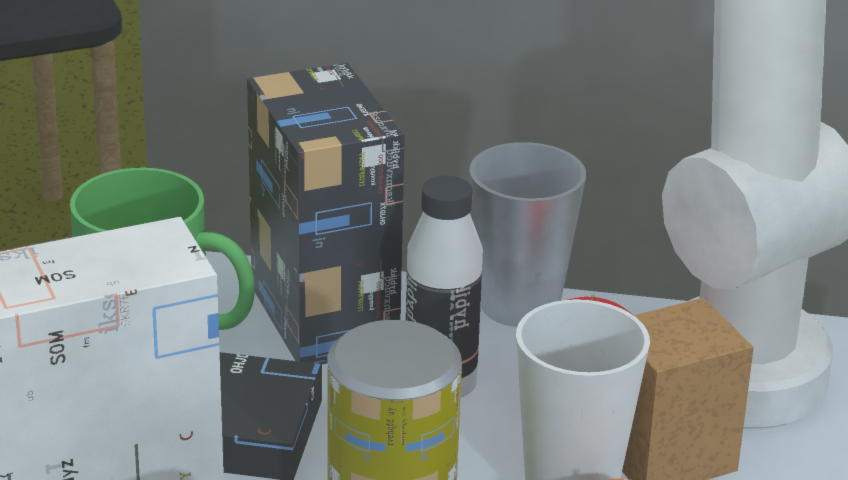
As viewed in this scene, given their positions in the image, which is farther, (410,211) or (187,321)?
(410,211)

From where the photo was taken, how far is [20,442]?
107.6 cm

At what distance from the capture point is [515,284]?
137.1 centimetres

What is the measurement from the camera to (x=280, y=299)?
4.462 ft

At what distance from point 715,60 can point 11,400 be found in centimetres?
45.1

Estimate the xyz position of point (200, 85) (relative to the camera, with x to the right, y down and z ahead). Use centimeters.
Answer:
(-17.0, -11.8, 162.2)

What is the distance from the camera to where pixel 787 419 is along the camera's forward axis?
130.2cm

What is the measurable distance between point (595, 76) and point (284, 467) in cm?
45.9

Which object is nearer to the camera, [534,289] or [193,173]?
[534,289]

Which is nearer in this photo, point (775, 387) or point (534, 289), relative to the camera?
point (775, 387)

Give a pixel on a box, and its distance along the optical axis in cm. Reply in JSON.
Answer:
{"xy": [689, 396], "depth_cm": 121.8}

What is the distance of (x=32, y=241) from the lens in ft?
9.757

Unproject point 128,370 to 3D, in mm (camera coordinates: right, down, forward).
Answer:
(-150, 66, 1080)

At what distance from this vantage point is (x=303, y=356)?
134.2 centimetres

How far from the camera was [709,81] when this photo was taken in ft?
5.101

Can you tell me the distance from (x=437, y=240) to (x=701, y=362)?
17.5 cm

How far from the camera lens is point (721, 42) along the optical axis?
121.8cm

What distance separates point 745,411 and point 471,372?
0.580ft
